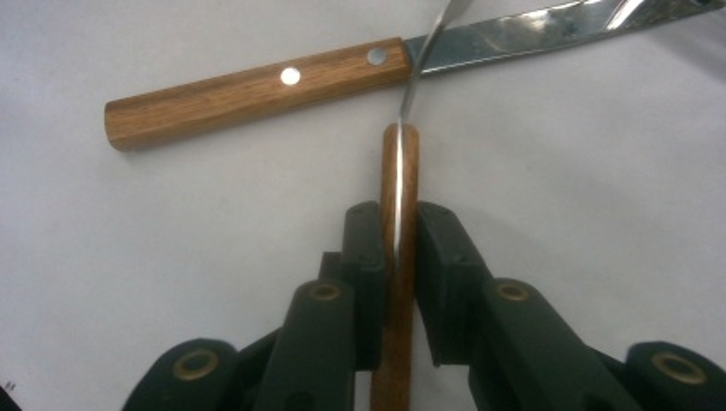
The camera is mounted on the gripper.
(1) Depth-wise, the wooden-handled knife at pixel (259, 89) or the fork at pixel (398, 257): which comes first? Reply in plain English.
Solution: Comparing the wooden-handled knife at pixel (259, 89) with the fork at pixel (398, 257), the nearer to the camera is the fork.
(2) If I'm looking through this camera, how far away is the point at (233, 226) (m)? Roughly is fine. Reply in plain English.
Solution: The point at (233, 226) is at a depth of 0.12 m.
(3) How far does the point at (593, 69) lie from the point of view of this shot (m)? Roughly is fine. Reply in plain English.
Solution: Looking through the camera, the point at (593, 69) is about 0.12 m away.
(4) Which is at less depth: the point at (473, 250) or the point at (249, 336)? Reply in plain English.
Solution: For the point at (473, 250) versus the point at (249, 336), closer to the camera is the point at (473, 250).
(5) Roughly how far is the fork at pixel (398, 257) from the wooden-handled knife at pixel (259, 89) in the actual scene (m)? Roughly is fine. Reply in plain English.
Solution: Going straight from the fork at pixel (398, 257) to the wooden-handled knife at pixel (259, 89) covers 0.07 m.
(6) How far is the point at (637, 62) away from the point at (233, 226) (m)? Roughly is fine. Reply in plain English.
Solution: The point at (233, 226) lies at a distance from the point at (637, 62) of about 0.14 m.
(7) How far does the point at (706, 178) lie from the point of view of this shot (m)? Roughly is fine. Reply in plain English.
Solution: The point at (706, 178) appears at a camera distance of 0.11 m.
(8) how far between the point at (680, 45) and the point at (249, 336)
(Unit: m) Roughly is fine. Reply in plain English.
Solution: A straight line from the point at (680, 45) to the point at (249, 336) would be 0.17 m long.
